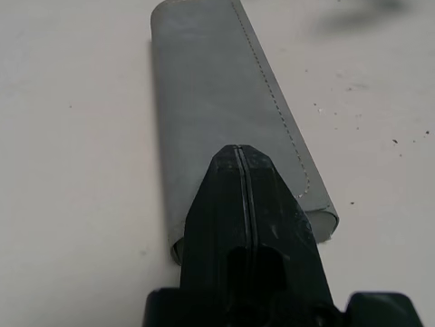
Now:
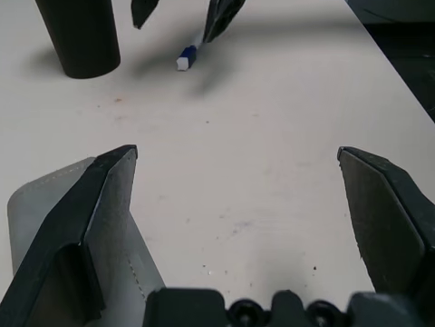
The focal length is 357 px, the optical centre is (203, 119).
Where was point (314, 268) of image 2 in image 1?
[427, 132]
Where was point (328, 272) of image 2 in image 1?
out of view
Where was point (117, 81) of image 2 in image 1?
out of view
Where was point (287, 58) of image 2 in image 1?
out of view
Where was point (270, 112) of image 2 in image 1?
[410, 4]
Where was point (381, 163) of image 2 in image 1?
on the gripper
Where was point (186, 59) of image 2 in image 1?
out of view
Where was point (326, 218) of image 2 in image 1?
out of view
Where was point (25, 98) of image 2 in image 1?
out of view
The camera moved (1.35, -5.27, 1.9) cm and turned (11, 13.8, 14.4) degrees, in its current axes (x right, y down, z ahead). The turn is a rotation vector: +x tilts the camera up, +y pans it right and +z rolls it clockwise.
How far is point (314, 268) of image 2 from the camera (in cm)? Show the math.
In image 1: (427, 132)
Lens distortion: small
Corrected for the turn = (427, 132) rotated by (-11, -13.8, -14.4) degrees = (328, 155)
Disparity in y = 155 - 268 = -113 px
Pixels from centre = 155 - 119 = 36 px
Depth = (focal length * move down - pixels from centre * move ahead) / disparity = (357 * (-5.27) - 36 * 1.9) / (-113) = (-1881.39 - 68.4) / (-113) = -1949.79 / (-113) = 17.3 cm
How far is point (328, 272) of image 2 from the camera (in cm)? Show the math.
In image 1: out of view, so can't triangulate
Depth by eye: about 16.9 cm
